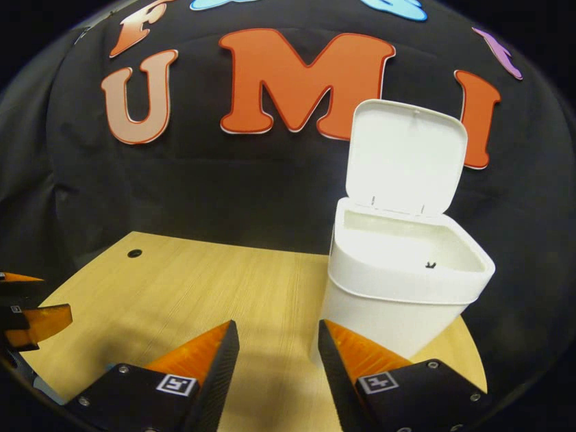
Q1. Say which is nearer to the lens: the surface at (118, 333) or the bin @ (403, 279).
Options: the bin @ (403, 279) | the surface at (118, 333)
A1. the bin @ (403, 279)

